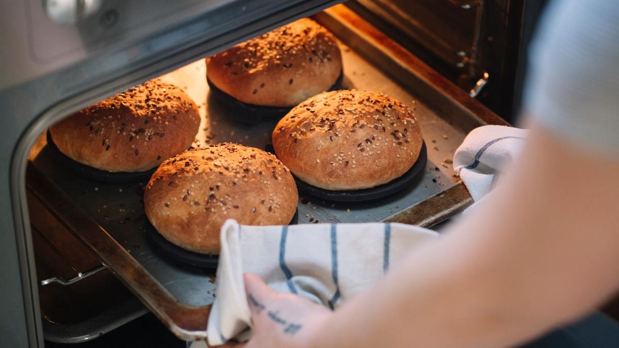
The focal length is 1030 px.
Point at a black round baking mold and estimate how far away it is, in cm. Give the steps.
Position in the image: (185, 252)
Endpoints: (157, 249), (297, 221)
Apparent size = √((297 - 157)² + (249 - 221)²) = 143 px
Actual size ≈ 11.1 cm
Distance from the camera = focal length × actual size / apparent size = 1030 × 11.1 / 143 = 80.0 cm
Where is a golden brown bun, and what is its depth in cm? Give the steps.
Position in the image: (217, 194)
Endpoints: (144, 207), (294, 180)
Apparent size = √((294 - 144)² + (207 - 180)²) = 152 px
Actual size ≈ 11.8 cm
Distance from the camera = focal length × actual size / apparent size = 1030 × 11.8 / 152 = 80.0 cm
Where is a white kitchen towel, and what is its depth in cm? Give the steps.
Position in the image: (303, 264)
Endpoints: (217, 288), (434, 233)
Apparent size = √((434 - 217)² + (288 - 233)²) = 224 px
Actual size ≈ 15.1 cm
Distance from the camera = focal length × actual size / apparent size = 1030 × 15.1 / 224 = 69.4 cm
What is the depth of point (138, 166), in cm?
86.7
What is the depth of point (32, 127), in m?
0.620
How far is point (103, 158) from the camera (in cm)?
85.8
